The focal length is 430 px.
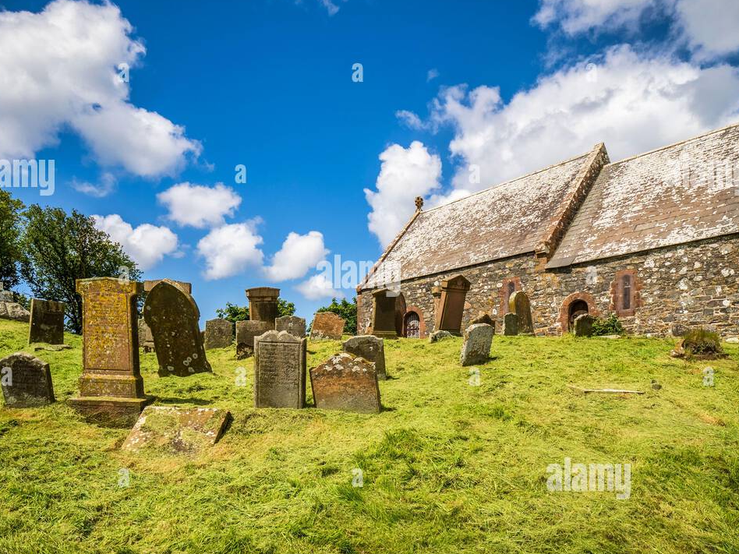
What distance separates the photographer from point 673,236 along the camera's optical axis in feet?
52.2

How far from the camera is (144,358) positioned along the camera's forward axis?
10949 mm

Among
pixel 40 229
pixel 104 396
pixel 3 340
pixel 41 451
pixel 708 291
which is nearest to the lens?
pixel 41 451

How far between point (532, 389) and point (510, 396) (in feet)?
2.38

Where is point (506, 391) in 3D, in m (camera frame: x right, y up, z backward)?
(2.45, -2.07, -7.64)

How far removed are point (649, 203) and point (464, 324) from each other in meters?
9.26

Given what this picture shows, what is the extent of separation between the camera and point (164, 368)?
909 cm

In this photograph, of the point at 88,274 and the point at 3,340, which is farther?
the point at 88,274

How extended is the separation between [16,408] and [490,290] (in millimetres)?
18793

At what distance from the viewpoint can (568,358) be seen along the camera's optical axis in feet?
34.5

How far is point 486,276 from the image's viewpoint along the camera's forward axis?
2151cm

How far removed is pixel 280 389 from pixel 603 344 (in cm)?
1003

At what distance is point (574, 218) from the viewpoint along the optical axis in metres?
20.7

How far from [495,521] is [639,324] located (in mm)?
15239

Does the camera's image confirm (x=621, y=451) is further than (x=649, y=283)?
No

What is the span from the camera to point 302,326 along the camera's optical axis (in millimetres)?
13532

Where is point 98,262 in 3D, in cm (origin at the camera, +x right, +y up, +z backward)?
(-2167, 103, -3410)

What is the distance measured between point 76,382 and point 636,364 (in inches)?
458

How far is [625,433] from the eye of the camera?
5659 millimetres

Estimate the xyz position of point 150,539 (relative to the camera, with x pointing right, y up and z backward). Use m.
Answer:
(-1.85, -2.21, -3.41)

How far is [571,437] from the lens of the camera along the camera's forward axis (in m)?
5.57

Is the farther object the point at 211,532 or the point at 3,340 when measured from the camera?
the point at 3,340

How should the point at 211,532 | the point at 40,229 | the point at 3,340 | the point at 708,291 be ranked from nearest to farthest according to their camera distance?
the point at 211,532
the point at 3,340
the point at 708,291
the point at 40,229
